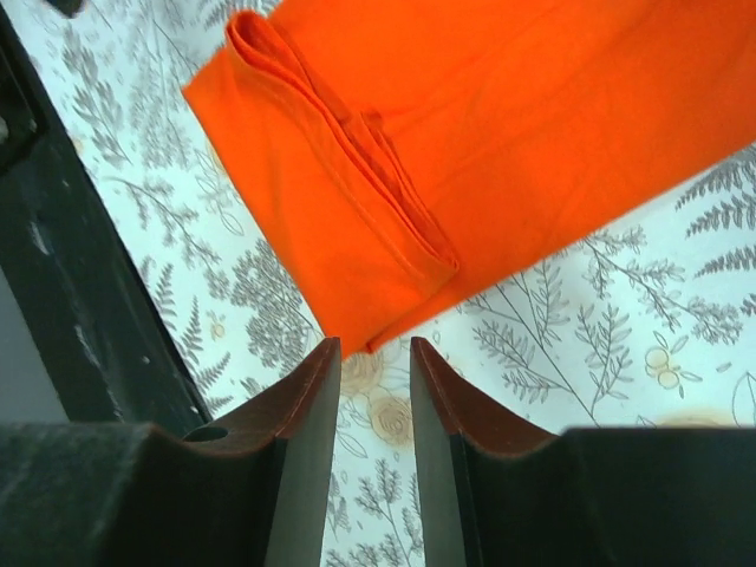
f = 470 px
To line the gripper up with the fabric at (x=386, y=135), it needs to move 0.5cm to the right.
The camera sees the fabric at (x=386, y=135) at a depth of 23.4cm.
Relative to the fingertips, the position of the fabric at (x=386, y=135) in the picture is higher.
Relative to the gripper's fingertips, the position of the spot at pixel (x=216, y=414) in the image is lower.
